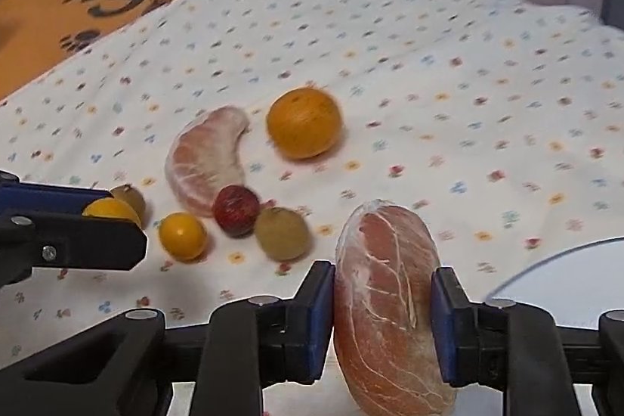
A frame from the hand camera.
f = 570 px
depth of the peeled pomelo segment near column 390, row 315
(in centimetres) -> 12.6 cm
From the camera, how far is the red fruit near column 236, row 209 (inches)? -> 10.9 in
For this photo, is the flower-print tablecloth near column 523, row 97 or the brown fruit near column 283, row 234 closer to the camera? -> The brown fruit
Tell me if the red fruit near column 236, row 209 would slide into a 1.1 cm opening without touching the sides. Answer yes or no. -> No
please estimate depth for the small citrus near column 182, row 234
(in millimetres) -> 266 mm
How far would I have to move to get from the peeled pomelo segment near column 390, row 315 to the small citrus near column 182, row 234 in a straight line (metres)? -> 0.174 m
